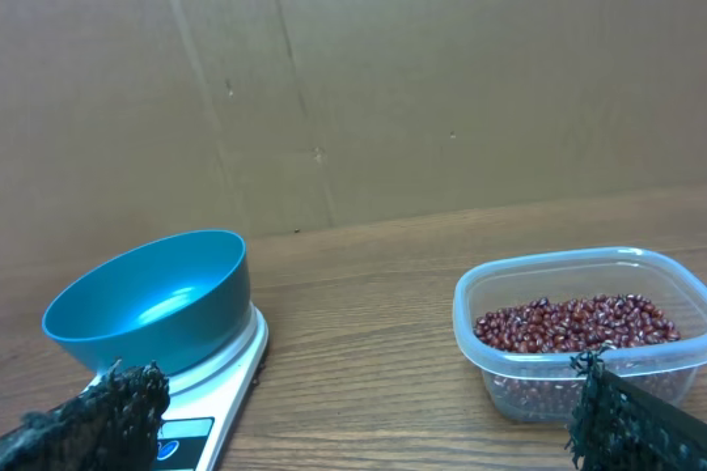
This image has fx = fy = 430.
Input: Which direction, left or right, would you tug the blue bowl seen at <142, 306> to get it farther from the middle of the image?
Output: Left
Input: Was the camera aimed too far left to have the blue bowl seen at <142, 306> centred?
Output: No
